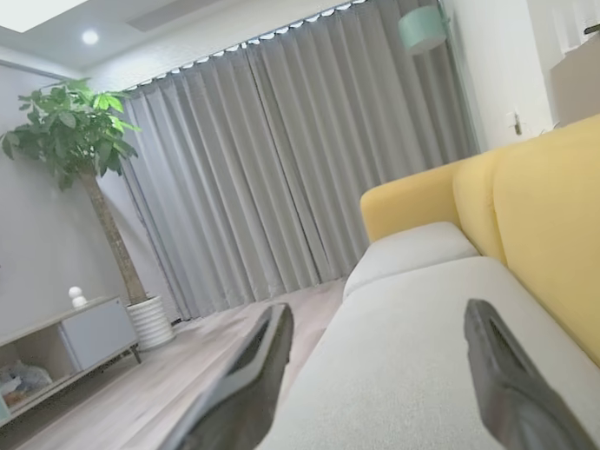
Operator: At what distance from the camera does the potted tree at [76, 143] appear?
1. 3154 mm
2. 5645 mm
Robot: 1
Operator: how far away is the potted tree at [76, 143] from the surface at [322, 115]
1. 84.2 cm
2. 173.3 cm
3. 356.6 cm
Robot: 2
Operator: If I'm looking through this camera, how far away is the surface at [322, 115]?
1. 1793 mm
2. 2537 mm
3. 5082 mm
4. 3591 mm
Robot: 4
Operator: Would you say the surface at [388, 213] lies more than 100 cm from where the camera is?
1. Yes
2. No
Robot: 1
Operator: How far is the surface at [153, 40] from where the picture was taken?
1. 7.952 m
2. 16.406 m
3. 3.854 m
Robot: 3
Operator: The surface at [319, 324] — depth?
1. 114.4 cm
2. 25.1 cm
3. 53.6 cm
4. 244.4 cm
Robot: 4
